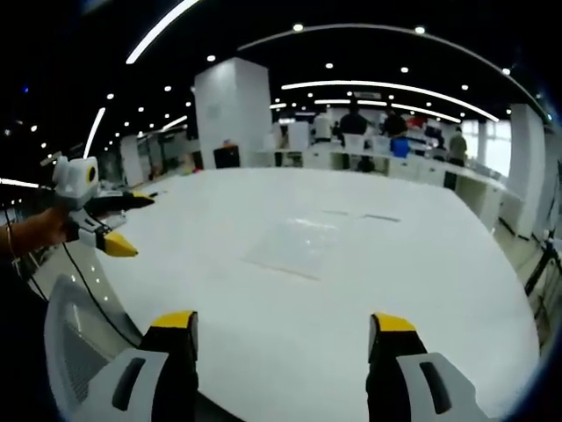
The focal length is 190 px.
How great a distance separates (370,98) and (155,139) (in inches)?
239.59

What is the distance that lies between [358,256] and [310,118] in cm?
431.5

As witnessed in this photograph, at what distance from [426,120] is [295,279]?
6.42 m

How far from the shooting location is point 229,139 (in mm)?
2351

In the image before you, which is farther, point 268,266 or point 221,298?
point 268,266

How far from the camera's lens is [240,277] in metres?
0.34

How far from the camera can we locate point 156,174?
405.5 cm

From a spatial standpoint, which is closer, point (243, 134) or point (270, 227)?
point (270, 227)

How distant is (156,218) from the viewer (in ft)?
2.10

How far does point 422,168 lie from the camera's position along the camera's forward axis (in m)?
1.77

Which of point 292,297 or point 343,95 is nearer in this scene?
point 292,297

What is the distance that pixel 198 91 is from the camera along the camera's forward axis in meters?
2.08

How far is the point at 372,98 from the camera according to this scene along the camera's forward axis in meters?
4.02

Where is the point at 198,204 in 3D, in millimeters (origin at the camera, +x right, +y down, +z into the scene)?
(-363, -79, 741)

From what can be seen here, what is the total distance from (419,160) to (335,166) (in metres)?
1.24

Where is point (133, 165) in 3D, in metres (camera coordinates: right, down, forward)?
(-3.848, -1.471, 3.472)

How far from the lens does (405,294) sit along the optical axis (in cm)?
26.3
